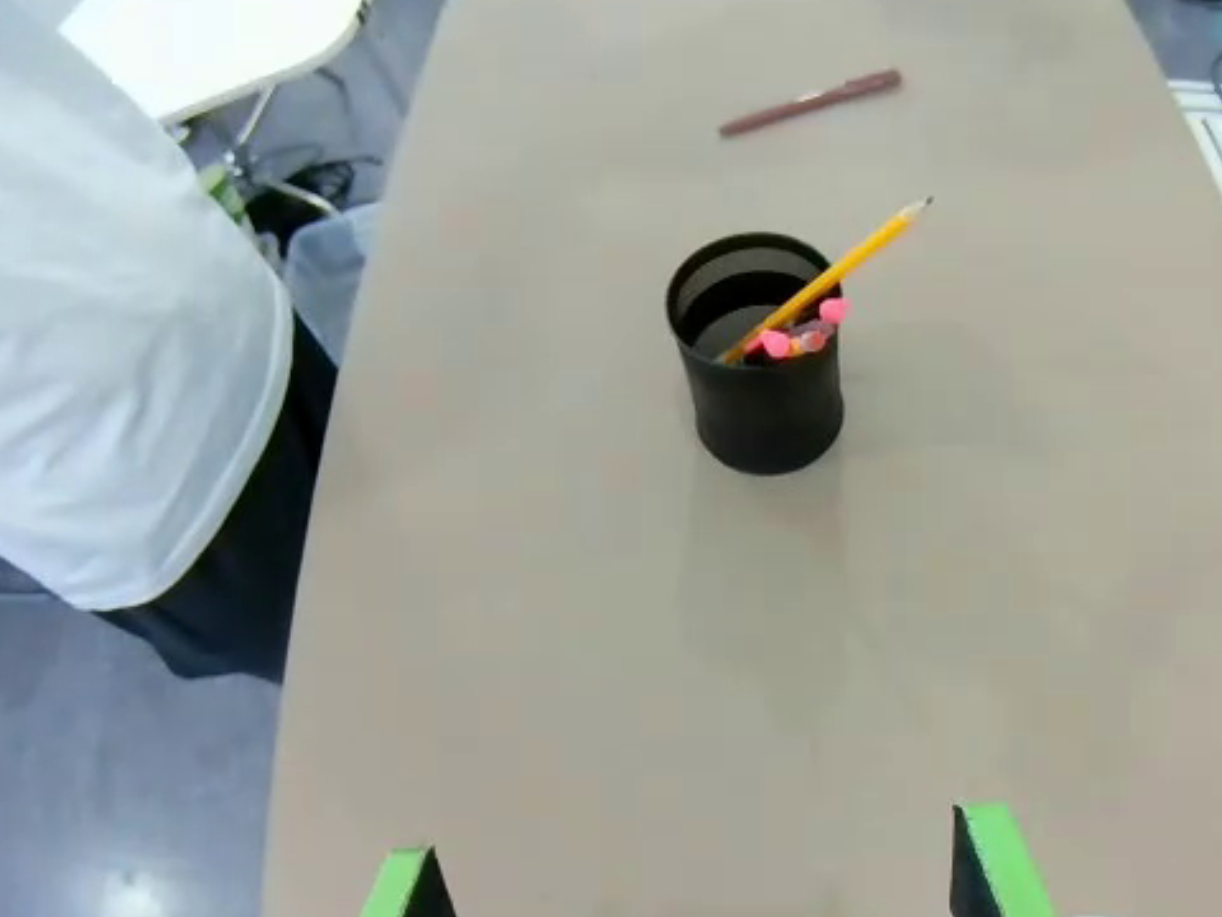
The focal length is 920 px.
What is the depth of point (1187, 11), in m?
1.817
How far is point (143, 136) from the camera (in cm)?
48.9
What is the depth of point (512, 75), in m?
0.661
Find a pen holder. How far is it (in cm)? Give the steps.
Location: (765, 413)
Edge pixels: (737, 235), (780, 473)
Size in pixels = sqrt((780 - 737)**2 + (473 - 235)**2) = 242 px
Physical size ~ 12.6 cm
Depth = focal length * physical size / size in pixels = 920 * 12.6 / 242 = 47.9 cm
